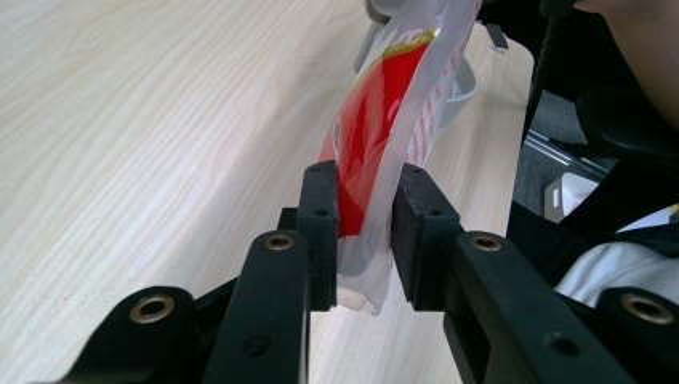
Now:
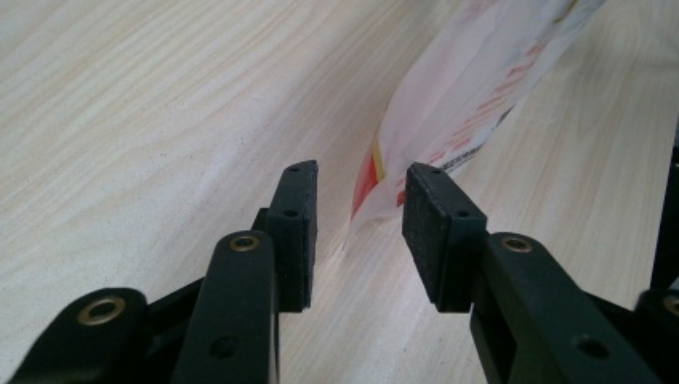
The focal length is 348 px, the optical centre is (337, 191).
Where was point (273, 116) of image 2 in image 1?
[188, 284]
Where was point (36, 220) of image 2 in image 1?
out of view
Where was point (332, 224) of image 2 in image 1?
hidden
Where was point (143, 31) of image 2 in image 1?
[71, 229]
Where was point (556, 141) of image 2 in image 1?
hidden
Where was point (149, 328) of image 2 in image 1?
on the gripper
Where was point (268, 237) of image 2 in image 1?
on the gripper
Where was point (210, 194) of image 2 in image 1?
hidden
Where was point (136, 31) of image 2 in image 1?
[66, 230]
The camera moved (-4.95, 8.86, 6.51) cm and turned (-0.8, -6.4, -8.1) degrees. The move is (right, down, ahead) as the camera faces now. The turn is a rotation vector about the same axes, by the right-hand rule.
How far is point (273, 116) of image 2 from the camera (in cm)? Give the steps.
In image 1: (188, 284)
Lens distortion: small
Corrected for the turn = (188, 284) rotated by (0.8, 6.4, 8.1) degrees = (222, 257)
Parallax in y = 257 - 116 = 141 px
Pixels from centre = 257 - 191 = 66 px
Depth = (focal length · move down - pixels from centre · move ahead) / parallax = (348 · 8.86 - 66 · 6.51) / 141 = (3083.28 - 429.66) / 141 = 2653.62 / 141 = 18.8 cm
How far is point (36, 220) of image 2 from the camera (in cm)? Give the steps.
In image 1: out of view, so can't triangulate
Depth by eye ≈ 14.3 cm
